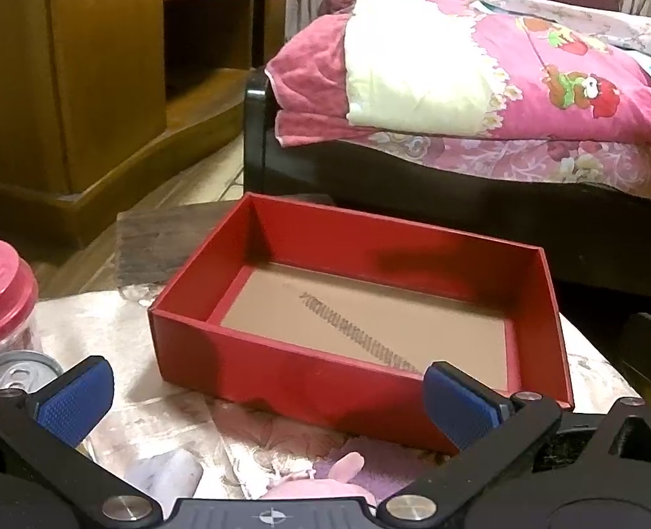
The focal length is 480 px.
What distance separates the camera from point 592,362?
0.39m

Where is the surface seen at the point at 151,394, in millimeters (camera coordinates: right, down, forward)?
(-125, 95, 325)

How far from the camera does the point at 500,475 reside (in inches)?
2.76

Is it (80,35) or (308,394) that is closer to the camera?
(308,394)

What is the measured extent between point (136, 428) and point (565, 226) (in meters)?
0.57

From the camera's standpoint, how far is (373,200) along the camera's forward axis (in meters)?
0.62

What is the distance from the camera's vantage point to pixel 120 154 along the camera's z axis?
2.945 ft

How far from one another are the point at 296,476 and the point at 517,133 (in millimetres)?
453

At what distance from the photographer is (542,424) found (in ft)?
0.27

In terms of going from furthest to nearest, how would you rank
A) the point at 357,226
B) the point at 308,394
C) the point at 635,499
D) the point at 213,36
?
the point at 213,36, the point at 357,226, the point at 308,394, the point at 635,499

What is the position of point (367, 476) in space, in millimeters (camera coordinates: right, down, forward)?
(29, 137, 291)

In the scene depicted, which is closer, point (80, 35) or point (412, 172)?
point (412, 172)

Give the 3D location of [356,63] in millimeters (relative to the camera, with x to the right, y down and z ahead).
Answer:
(42, -241, 546)

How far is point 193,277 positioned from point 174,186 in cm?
83.5

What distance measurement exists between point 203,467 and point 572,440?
0.26 meters

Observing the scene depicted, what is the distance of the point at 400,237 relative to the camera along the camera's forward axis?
1.426 feet

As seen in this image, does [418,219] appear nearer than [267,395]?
No

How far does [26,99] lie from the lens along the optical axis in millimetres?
679

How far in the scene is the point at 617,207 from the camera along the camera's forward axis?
57.3cm

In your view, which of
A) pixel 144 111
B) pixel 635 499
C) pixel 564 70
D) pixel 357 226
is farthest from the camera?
pixel 144 111

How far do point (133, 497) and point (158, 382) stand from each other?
296 millimetres

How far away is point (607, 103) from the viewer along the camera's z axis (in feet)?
1.63

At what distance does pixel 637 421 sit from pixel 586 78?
567 millimetres
